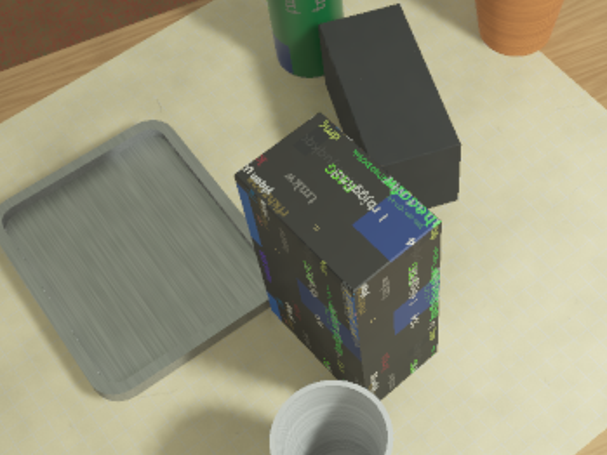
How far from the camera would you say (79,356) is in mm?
667

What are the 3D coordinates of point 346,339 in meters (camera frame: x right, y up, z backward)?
(0.024, -0.061, -0.569)

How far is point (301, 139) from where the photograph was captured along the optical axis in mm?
550

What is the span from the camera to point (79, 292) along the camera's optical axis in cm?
70.0

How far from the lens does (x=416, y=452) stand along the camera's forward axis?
625mm

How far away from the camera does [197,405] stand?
654 mm

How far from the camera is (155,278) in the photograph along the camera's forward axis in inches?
27.55

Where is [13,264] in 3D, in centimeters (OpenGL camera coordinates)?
(-19.1, -2.5, -70.6)

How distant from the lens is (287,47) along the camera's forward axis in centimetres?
74.9

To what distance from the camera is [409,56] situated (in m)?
0.693

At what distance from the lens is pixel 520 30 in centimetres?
73.8
